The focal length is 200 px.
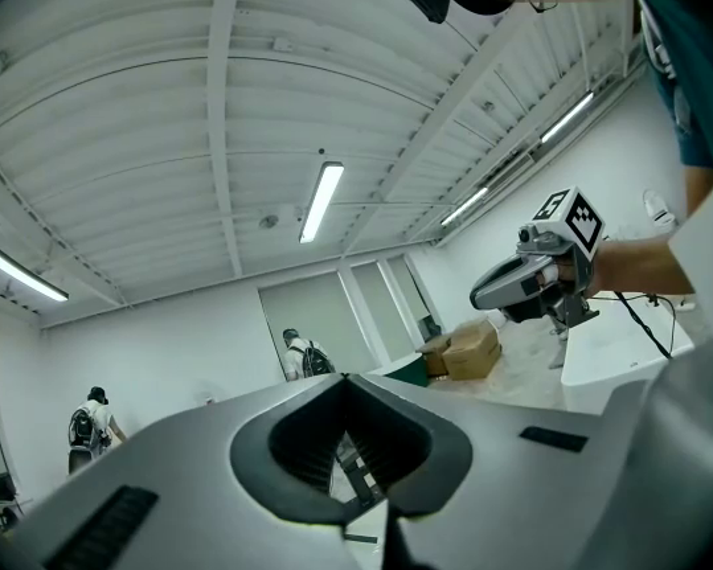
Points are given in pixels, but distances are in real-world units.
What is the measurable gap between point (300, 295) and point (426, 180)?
2885 mm

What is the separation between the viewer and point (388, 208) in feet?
10.50

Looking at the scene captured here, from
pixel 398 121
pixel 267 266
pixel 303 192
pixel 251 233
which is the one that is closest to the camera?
pixel 398 121

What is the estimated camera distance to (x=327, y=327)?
138.44 inches

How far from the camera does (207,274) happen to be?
2.60m

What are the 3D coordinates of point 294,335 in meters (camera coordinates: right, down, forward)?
(-0.812, 0.666, 2.526)

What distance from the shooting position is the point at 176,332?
229.3 centimetres

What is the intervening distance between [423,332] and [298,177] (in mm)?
4079

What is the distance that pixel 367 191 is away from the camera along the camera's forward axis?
256.6cm

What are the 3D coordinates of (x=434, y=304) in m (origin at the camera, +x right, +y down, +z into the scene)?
(1.862, 0.484, 4.608)

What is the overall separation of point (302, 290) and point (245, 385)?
1823 millimetres

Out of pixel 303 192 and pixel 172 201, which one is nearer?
pixel 172 201

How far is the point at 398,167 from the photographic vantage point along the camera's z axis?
222.9 centimetres

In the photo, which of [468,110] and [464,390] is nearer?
[468,110]

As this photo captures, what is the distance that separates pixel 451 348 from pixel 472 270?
2.90 m

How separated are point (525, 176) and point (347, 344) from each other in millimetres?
4957

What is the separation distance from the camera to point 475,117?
180.9 cm

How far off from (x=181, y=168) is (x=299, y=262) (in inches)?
91.14

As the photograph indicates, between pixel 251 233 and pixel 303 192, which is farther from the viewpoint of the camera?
pixel 251 233

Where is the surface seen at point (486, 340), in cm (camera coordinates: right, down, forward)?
(192.6, 84.2, 265.0)

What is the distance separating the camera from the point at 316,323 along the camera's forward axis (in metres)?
3.45

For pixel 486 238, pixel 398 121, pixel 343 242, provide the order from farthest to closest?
pixel 486 238, pixel 343 242, pixel 398 121

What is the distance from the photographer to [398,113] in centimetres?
151.2
